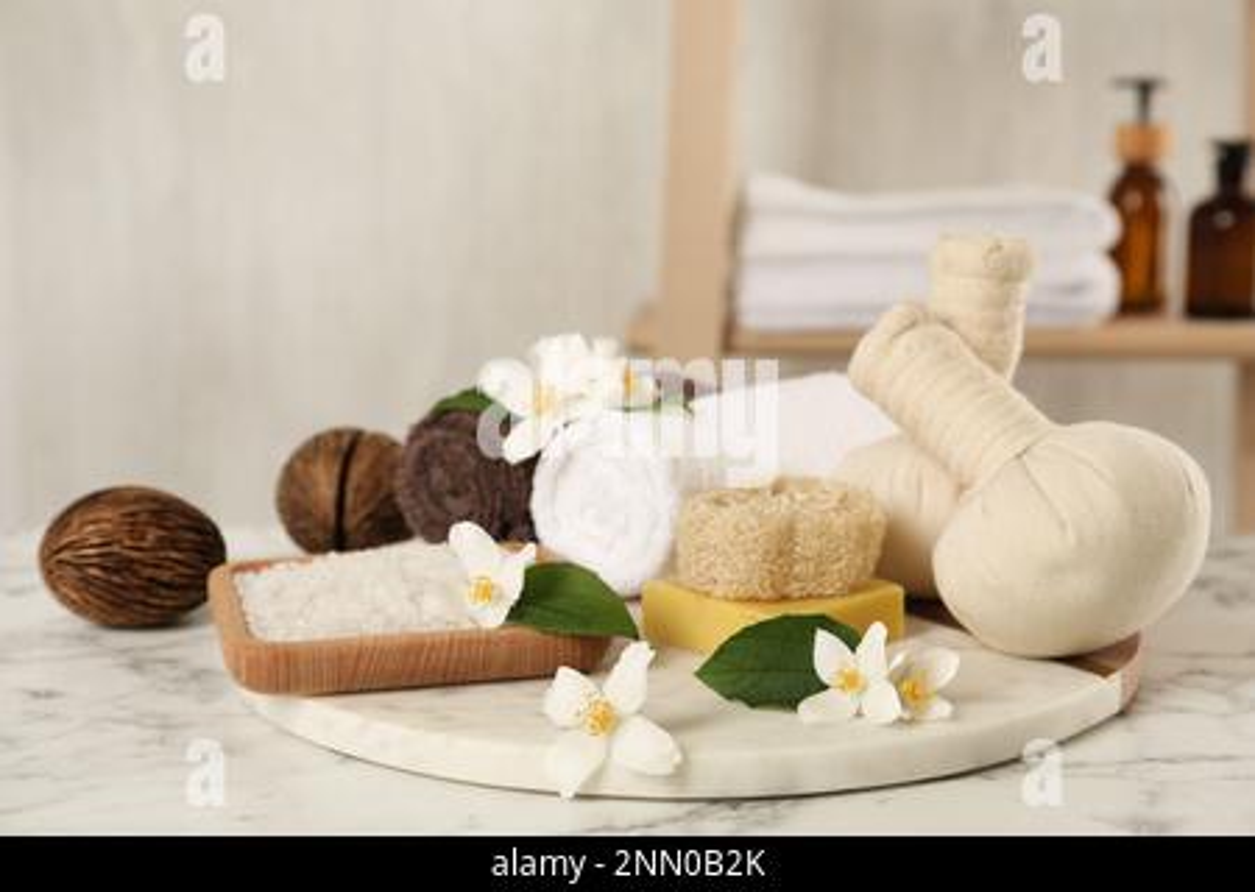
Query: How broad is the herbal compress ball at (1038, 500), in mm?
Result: approx. 83 millimeters
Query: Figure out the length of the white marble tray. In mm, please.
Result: approx. 270 millimeters
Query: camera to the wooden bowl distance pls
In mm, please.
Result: approx. 958 millimeters
